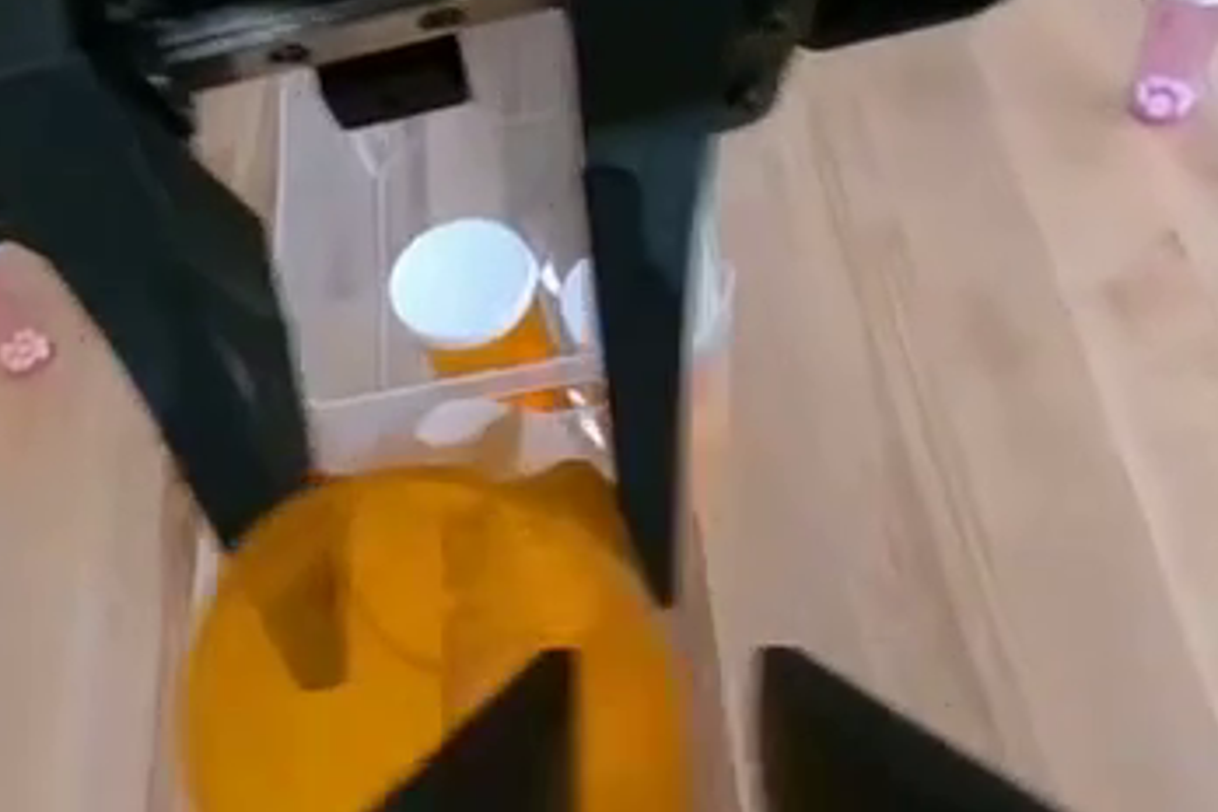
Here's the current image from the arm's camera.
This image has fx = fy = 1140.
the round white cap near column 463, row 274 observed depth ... 34.7 cm
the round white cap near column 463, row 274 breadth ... 4.6 cm
